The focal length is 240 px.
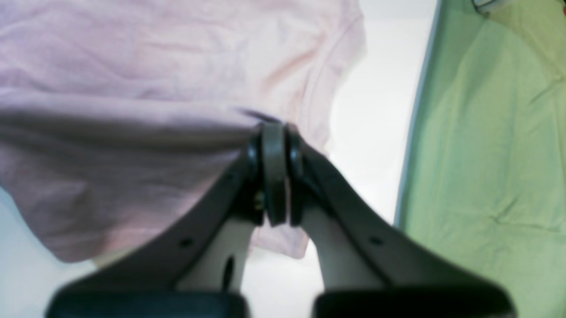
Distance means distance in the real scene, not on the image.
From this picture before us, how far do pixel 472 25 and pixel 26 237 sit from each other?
45.5 centimetres

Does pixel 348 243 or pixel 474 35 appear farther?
pixel 474 35

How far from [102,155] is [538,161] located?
0.477 meters

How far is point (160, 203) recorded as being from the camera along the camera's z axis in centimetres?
16.6

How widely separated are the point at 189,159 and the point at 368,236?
0.139m

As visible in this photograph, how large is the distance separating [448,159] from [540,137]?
17.1 cm

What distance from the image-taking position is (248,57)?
0.645 ft

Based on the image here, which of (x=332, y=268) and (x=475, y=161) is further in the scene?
(x=475, y=161)

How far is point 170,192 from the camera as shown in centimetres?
16.8

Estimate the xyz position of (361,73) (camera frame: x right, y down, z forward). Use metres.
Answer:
(0.075, -0.084, 0.236)

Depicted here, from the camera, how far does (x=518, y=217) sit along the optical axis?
0.297 metres

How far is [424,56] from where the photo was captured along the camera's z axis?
0.259 meters

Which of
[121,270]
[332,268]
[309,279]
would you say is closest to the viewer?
[121,270]

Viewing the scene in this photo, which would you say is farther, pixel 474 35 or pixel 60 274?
pixel 474 35

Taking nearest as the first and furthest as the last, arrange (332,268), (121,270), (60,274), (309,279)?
(121,270), (332,268), (60,274), (309,279)

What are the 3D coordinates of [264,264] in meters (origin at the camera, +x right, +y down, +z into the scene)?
(-0.016, 0.088, 0.202)

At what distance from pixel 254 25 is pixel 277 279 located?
0.216 meters

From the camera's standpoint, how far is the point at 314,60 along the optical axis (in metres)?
0.217

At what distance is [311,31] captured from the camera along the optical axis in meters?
0.217

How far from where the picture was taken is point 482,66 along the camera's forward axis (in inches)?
11.13

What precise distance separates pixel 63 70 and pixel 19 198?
8.2cm

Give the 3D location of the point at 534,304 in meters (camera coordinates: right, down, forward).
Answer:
(0.323, 0.187, 0.303)

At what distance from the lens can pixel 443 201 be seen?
259 mm
